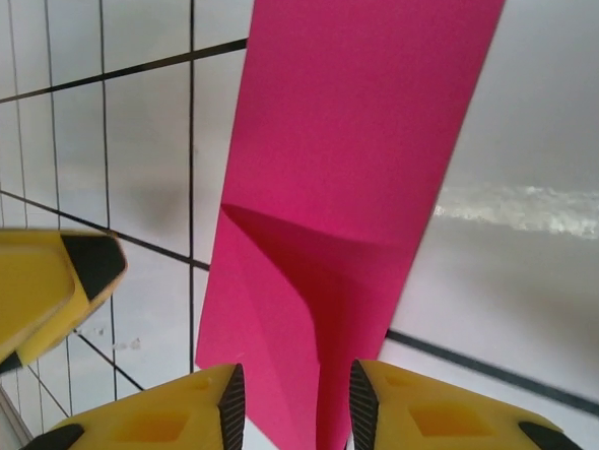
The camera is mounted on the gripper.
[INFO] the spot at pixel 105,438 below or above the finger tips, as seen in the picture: below
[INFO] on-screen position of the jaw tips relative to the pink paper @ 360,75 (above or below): below
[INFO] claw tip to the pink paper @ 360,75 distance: 9.5 centimeters
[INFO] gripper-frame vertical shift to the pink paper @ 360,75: up: 6.1 centimeters
